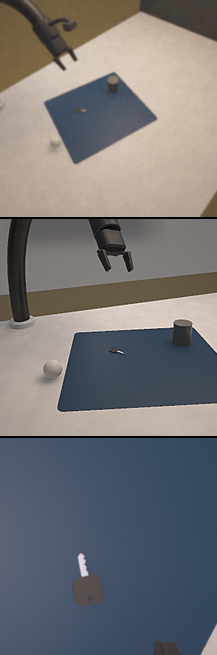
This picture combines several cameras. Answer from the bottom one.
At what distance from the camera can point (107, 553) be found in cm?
36.1

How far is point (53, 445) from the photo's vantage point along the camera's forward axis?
360 mm

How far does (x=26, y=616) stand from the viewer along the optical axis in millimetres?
340

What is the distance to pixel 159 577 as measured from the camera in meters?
0.369

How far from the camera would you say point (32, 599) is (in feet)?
1.125

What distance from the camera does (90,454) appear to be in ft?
1.204
